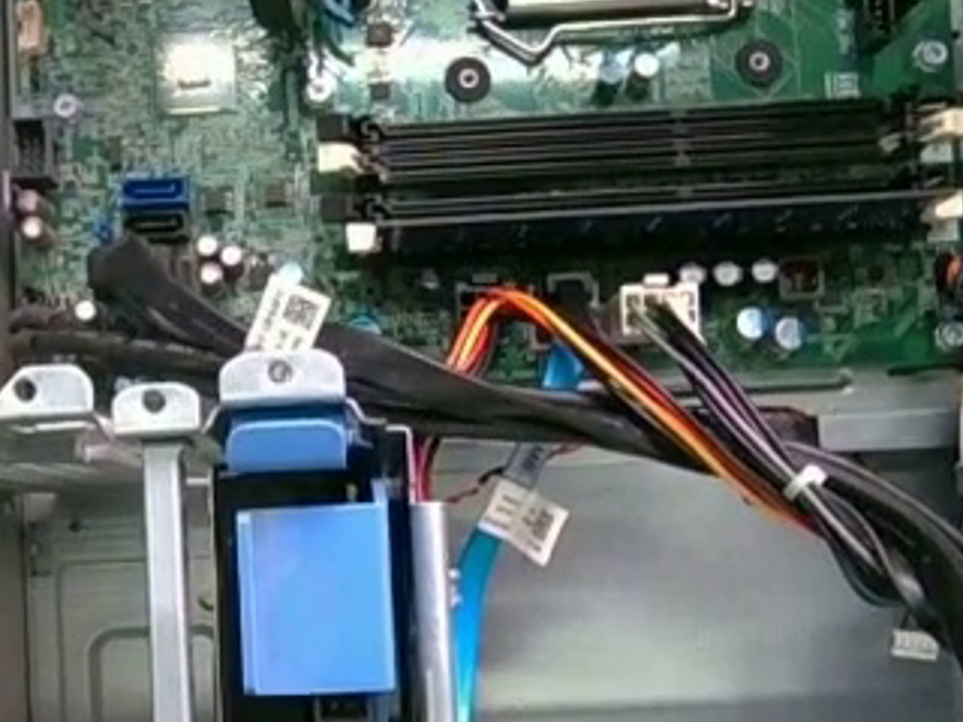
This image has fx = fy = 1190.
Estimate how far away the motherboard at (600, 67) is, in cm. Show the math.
True size ≈ 24.4 cm
Endpoints: (13, 67), (958, 67)
Apparent size = 958 - 13 = 945 px
Depth = focal length × true size / apparent size = 1190 × 24.4 / 945 = 30.7 cm
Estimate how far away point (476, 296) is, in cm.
28.3
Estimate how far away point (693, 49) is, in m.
0.306
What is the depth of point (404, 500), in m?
0.177
